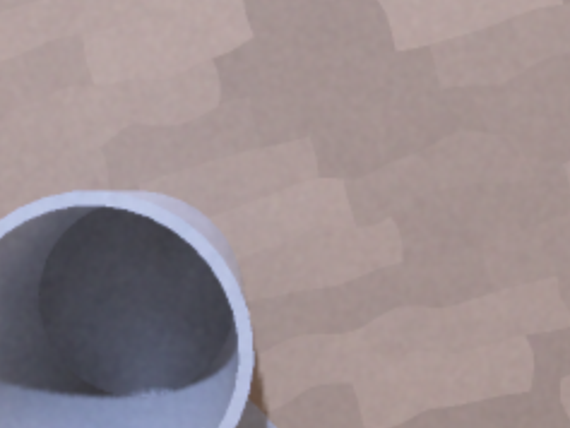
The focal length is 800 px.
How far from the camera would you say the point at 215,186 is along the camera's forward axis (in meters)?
0.251

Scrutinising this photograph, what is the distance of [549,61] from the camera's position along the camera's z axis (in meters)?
0.258

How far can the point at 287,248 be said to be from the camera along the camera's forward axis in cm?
25.3

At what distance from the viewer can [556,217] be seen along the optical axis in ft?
0.850

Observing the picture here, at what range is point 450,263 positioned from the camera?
0.257 metres

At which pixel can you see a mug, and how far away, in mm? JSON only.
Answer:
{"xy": [111, 359], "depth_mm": 246}
